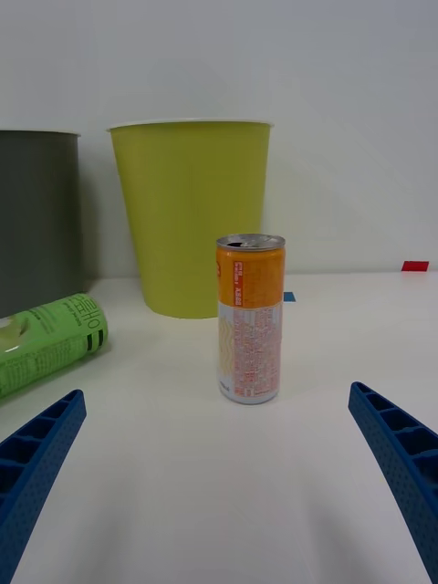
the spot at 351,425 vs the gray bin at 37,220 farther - the gray bin at 37,220
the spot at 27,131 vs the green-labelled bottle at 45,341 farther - the spot at 27,131
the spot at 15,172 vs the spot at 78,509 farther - the spot at 15,172
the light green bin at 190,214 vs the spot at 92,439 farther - the light green bin at 190,214
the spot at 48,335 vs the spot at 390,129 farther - the spot at 390,129
